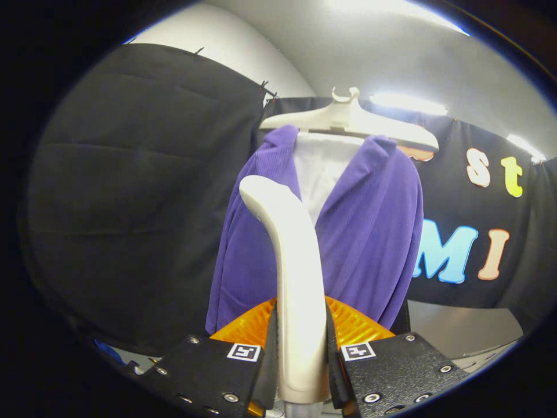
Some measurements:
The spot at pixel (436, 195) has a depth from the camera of 622 millimeters.
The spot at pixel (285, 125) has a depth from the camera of 321 millimeters.
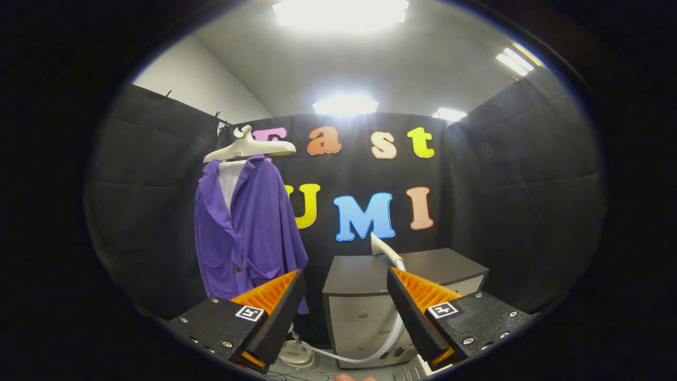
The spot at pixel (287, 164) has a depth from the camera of 1042 millimeters.
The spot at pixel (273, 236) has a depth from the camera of 411 millimeters.
